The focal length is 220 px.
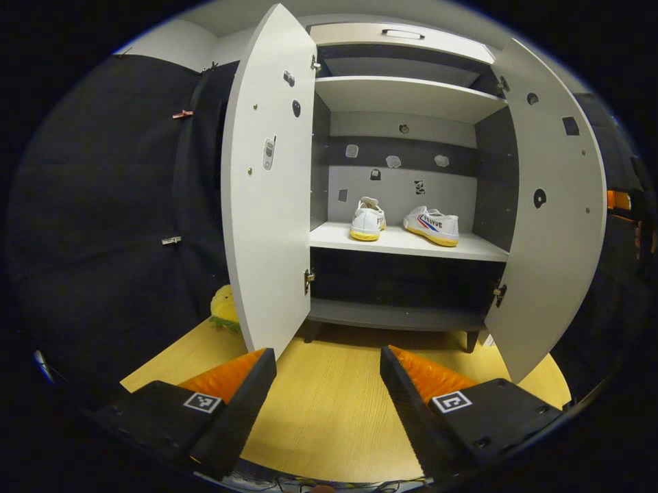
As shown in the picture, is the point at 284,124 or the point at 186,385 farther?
the point at 284,124

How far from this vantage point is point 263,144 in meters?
0.244

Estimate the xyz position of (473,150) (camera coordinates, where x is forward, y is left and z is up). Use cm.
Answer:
(53.2, -47.3, 35.4)

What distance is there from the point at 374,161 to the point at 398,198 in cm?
15.4

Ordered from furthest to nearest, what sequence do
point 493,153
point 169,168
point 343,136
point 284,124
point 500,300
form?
point 169,168
point 343,136
point 493,153
point 500,300
point 284,124

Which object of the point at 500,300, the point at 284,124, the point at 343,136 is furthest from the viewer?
the point at 343,136

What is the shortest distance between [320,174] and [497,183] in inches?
19.28

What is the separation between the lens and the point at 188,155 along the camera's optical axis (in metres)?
0.786

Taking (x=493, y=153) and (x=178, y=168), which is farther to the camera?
(x=178, y=168)

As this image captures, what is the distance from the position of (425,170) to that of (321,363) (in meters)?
0.694

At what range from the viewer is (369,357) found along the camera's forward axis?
1.608ft

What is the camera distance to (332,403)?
346 millimetres

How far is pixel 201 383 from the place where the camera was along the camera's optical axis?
0.080m

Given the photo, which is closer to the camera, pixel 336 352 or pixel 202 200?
pixel 336 352

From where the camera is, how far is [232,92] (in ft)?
0.558

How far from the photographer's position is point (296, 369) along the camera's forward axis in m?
0.448

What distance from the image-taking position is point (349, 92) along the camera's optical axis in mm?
453

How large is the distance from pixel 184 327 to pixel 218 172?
868mm

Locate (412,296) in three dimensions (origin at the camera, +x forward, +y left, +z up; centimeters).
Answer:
(57.1, -23.5, -16.1)

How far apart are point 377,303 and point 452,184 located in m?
0.477

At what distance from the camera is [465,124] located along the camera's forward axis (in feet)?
1.673

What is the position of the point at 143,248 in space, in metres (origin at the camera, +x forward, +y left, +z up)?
(0.661, 0.762, -0.005)

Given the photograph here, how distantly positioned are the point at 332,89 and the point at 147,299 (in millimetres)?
1100
